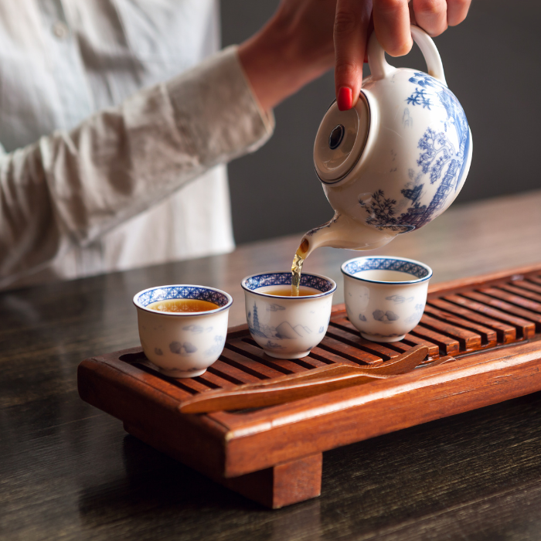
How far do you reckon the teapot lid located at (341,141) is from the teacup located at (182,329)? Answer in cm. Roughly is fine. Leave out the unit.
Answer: 16
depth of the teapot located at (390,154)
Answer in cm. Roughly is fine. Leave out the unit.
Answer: 63
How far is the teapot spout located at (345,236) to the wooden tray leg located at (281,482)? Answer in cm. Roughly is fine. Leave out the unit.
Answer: 19
